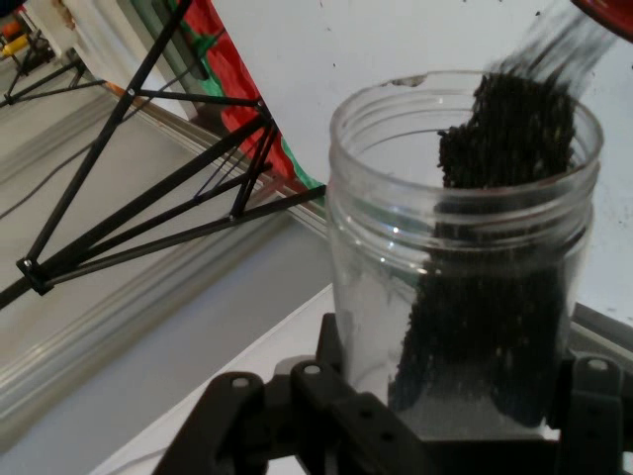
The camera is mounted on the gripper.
Q1. Please report the distance between the lens and pixel [14, 60].
(A) 3.2 m
(B) 1.5 m
A1. A

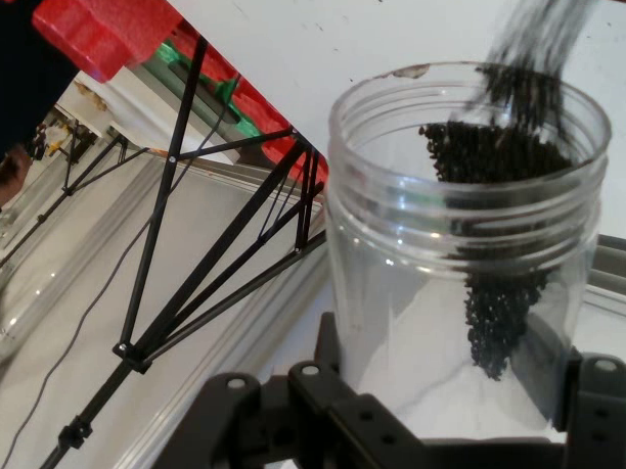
Q2. Please report the distance between the lens and pixel [319, 195].
(A) 0.6 m
(B) 1.3 m
A2. B

